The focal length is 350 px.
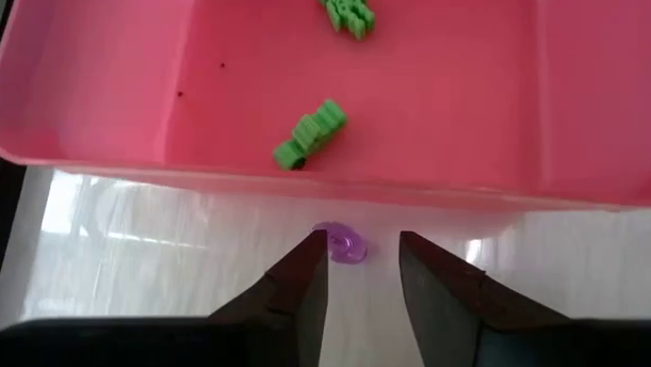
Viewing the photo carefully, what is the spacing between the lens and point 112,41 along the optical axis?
131 mm

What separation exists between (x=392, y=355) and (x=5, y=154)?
0.14 metres

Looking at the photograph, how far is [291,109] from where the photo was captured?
15.6cm

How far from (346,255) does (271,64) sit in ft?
0.31

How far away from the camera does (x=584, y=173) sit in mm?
133

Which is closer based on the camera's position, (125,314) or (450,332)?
(450,332)

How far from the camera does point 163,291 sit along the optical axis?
0.15 m

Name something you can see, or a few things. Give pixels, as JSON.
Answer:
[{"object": "small purple ring", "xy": [343, 246]}]

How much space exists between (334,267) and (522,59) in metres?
0.12

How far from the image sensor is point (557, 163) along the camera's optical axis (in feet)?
0.45

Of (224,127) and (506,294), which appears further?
(224,127)

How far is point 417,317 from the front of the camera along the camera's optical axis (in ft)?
0.29

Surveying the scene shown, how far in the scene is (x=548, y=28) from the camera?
0.484 feet

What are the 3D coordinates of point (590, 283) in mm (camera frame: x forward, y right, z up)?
(125, 99, -37)

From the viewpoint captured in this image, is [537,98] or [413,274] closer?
[413,274]

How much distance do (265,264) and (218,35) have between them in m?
0.11

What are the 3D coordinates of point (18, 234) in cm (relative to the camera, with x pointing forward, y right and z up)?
(16.3, -14.4, -2.4)

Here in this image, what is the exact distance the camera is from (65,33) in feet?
0.38
